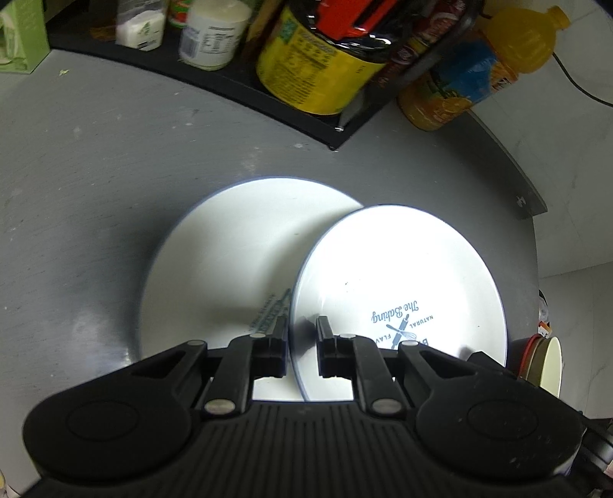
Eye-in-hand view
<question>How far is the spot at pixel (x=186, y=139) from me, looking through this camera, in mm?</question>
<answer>200 mm</answer>
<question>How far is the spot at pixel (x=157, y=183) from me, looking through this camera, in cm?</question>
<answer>18.4 cm</answer>
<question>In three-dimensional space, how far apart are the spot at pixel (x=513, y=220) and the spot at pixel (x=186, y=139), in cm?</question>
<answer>57.6 cm</answer>
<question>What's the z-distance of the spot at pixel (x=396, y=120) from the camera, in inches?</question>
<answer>12.9 in</answer>
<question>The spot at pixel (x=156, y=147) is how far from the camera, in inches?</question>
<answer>7.4 in</answer>
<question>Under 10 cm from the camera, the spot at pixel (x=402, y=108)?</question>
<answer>no</answer>
